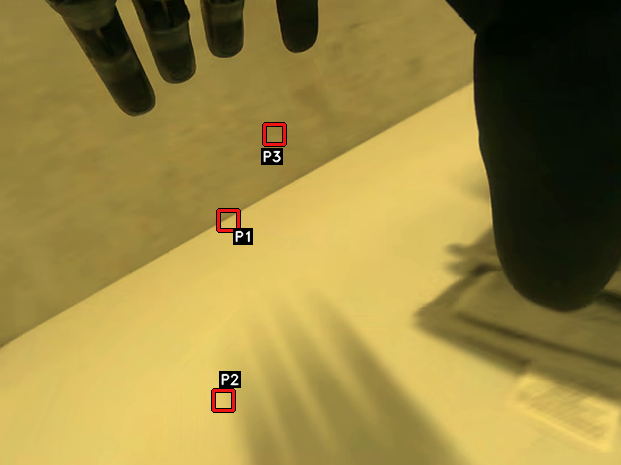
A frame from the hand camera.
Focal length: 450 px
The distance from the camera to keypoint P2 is 334 mm.
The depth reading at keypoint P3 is 674 mm.
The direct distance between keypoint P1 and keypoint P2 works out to 372 mm.
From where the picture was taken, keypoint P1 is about 673 mm away.
